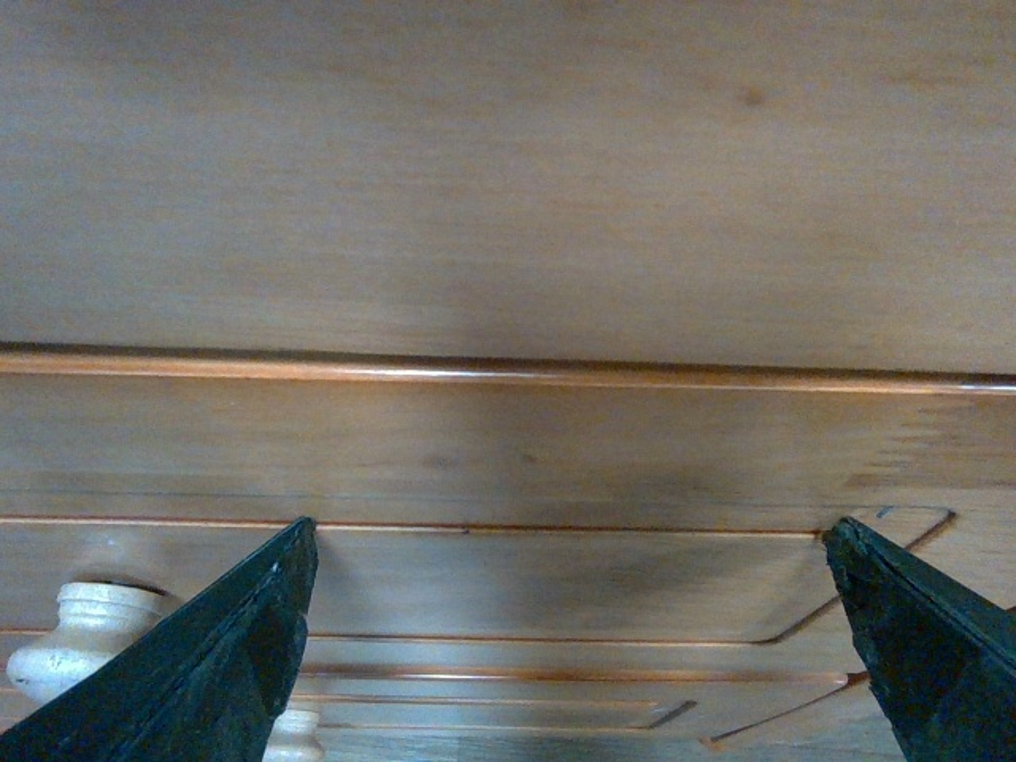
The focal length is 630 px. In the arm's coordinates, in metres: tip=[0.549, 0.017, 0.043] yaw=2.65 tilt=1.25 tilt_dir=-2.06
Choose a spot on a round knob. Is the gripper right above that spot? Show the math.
Round knob: pixel (103, 618)
Going straight down, the gripper lands at: (558, 530)
Offset right in the picture ≈ -0.083 m
Offset up in the picture ≈ -0.006 m
Picture right, in the arm's axes = (cos(yaw), sin(yaw)) = (cos(2.65), sin(2.65)) = (-0.882, 0.472)
Picture up, in the arm's axes = (-sin(yaw), cos(yaw)) = (-0.472, -0.882)
Move = offset right × picture right + offset up × picture up = -0.083 × (-0.882, 0.472) + (-0.006) × (-0.472, -0.882) = (0.076, -0.034) m
Goal = tip + move = (0.549, 0.017) + (0.076, -0.034) = (0.625, -0.017) m
Length of the move = √(0.076² + (-0.034)²) = 0.083 m
Lined up (within 0.02 m)? 0.083 ≥ 0.02, so no
